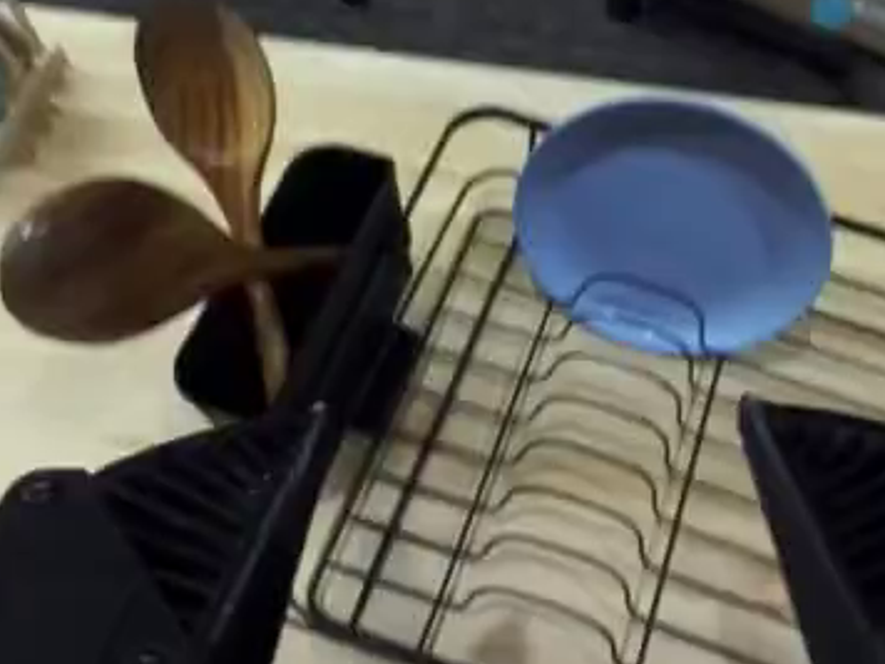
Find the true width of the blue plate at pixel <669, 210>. Something like 17.4 cm.
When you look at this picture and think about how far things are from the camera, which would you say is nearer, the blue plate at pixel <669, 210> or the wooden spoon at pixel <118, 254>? The wooden spoon sits closer.
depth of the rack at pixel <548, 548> I'd say 51.1 cm.
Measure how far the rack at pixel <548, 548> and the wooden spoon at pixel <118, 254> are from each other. The distance is about 28.3 cm.
